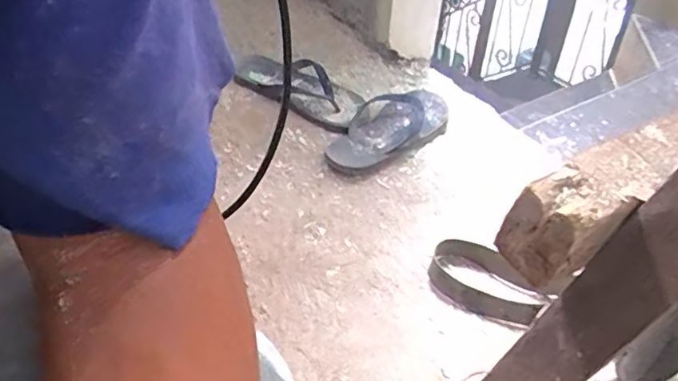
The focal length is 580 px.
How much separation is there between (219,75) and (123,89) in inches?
3.82

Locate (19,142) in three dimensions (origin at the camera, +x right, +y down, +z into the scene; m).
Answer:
(-0.114, -0.017, 0.208)

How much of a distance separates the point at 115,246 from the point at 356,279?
1.669ft

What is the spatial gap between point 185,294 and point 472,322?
1.679 feet

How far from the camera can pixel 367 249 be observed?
778 millimetres

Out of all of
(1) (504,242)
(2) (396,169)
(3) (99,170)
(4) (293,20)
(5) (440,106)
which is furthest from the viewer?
(4) (293,20)

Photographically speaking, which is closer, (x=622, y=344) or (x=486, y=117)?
(x=622, y=344)

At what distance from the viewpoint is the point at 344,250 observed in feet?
2.540

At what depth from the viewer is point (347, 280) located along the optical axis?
2.392ft

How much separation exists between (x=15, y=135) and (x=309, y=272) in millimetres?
549

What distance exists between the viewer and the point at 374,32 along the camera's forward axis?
1174 mm

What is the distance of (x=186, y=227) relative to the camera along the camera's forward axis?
252 mm

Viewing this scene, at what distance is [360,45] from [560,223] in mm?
972

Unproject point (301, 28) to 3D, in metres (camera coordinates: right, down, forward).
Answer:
(-0.082, -0.356, 1.278)

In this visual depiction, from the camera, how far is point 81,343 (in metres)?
0.232

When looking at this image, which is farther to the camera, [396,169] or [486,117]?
[486,117]

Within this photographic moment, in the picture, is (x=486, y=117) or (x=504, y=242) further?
(x=486, y=117)

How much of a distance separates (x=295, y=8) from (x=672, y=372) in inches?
40.67

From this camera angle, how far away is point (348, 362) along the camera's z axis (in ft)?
2.101

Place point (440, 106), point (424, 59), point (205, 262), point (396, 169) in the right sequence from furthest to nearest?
point (424, 59), point (440, 106), point (396, 169), point (205, 262)

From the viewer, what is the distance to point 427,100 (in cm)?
105.5

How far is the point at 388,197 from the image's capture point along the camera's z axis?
86.7 cm

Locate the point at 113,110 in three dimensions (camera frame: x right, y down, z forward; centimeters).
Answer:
(-8.4, -3.0, 21.6)
